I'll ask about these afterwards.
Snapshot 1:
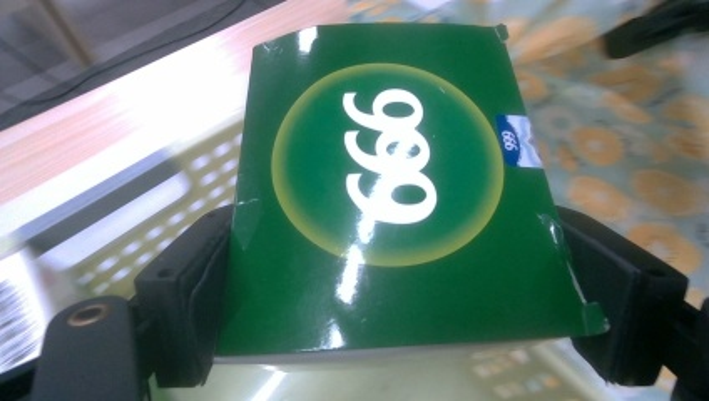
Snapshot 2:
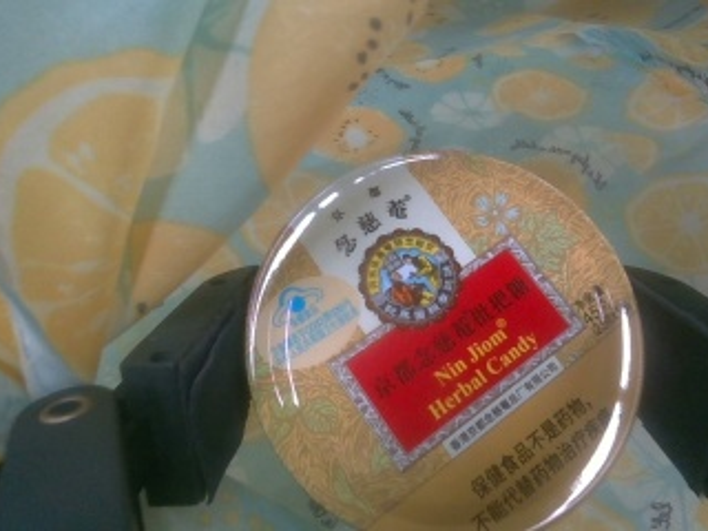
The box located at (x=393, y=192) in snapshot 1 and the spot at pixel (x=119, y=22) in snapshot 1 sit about 177 centimetres from each other.
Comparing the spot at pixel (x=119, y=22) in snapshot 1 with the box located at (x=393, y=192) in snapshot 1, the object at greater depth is the spot at pixel (x=119, y=22) in snapshot 1.
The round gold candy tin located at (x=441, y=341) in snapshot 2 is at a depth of 7 centimetres.
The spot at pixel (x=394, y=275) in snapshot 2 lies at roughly 7 centimetres from the camera.
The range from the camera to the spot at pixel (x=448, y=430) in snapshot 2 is 7 centimetres.
